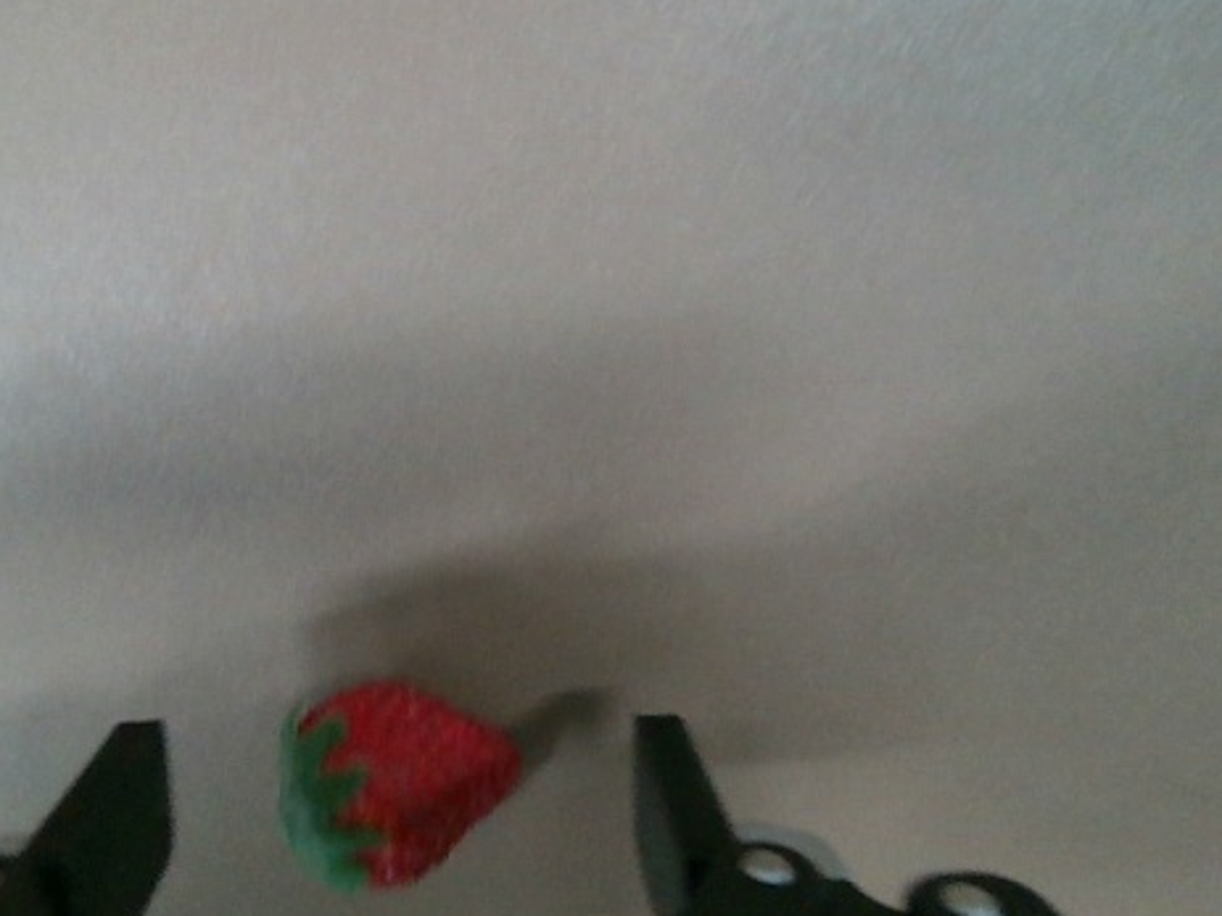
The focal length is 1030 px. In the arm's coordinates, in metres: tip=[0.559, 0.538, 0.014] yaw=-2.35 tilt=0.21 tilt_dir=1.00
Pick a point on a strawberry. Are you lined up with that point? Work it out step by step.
Strawberry: pixel (389, 772)
Where the gripper would land: (406, 741)
Error right in the picture ~ -0.002 m
Error up in the picture ~ -0.004 m
Picture right, in the arm's axes = (cos(yaw), sin(yaw)) = (cos(-2.35), sin(-2.35)) = (-0.703, -0.711)
Picture up, in the arm's axes = (-sin(yaw), cos(yaw)) = (0.711, -0.703)
Move = error right * picture right + error up * picture up = -0.002 * (-0.703, -0.711) + (-0.004) * (0.711, -0.703) = (-0.001, 0.004) m
Target = tip + move = (0.559, 0.538) + (-0.001, 0.004) = (0.558, 0.542) m
Length of the move = sqrt((-0.001)**2 + 0.004**2) = 0.004 m
Lined up (within 0.02 m)? 0.004 < 0.02, so yes
